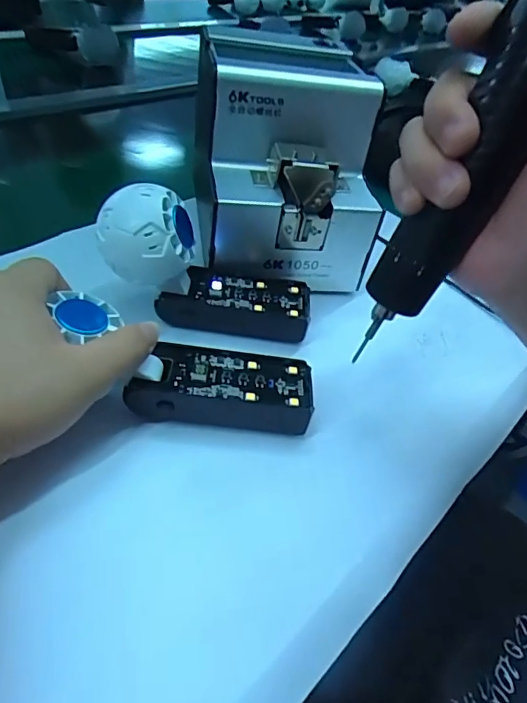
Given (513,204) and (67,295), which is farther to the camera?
(67,295)

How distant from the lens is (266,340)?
356 millimetres

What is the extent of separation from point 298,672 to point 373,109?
13.85 inches

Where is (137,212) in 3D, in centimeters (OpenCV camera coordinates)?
(-7.6, -8.4, 29.5)

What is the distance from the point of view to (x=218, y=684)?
0.206 metres

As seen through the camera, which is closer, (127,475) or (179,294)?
(127,475)

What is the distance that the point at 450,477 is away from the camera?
296 mm

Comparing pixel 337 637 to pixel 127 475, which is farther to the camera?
pixel 127 475

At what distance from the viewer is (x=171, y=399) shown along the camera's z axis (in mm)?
277

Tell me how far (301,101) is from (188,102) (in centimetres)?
52.5

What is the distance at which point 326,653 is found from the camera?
0.224 meters

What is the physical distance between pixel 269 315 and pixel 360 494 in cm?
13.5

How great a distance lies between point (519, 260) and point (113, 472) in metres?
0.229

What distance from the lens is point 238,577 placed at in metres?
0.241

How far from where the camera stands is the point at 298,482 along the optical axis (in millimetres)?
276

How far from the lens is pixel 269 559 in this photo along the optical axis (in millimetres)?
249

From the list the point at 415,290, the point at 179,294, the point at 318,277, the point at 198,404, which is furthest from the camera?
the point at 318,277

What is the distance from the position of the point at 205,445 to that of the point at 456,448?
156 millimetres

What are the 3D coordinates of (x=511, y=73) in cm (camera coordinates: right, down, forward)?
(10.0, -11.2, 19.7)

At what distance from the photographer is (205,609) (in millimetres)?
229

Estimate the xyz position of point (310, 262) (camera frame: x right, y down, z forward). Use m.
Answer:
(0.036, -0.069, 0.375)

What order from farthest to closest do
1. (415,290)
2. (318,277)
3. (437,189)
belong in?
(318,277), (415,290), (437,189)

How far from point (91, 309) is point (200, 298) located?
0.086 metres
